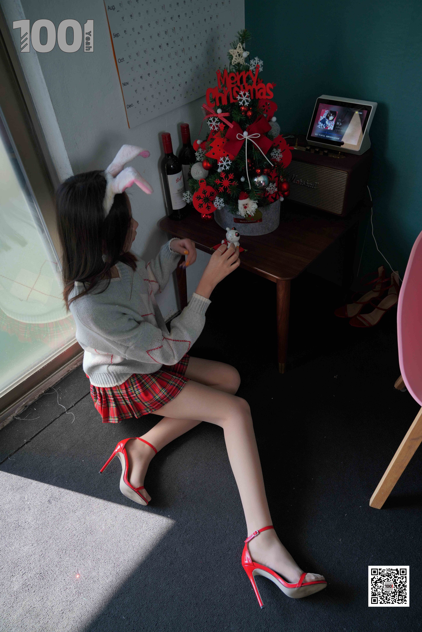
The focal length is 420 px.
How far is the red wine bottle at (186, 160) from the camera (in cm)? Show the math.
Endpoints: (186, 123), (186, 190)
Actual size ~ 25.0 cm
Apparent size = 190 - 123 = 67 px
Depth = focal length * actual size / apparent size = 420 * 25.0 / 67 = 156.7 cm
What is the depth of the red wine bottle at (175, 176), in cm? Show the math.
Endpoints: (166, 132), (178, 220)
Actual size ~ 31.6 cm
Apparent size = sqrt((178 - 166)**2 + (220 - 132)**2) = 89 px
Depth = focal length * actual size / apparent size = 420 * 31.6 / 89 = 149.1 cm
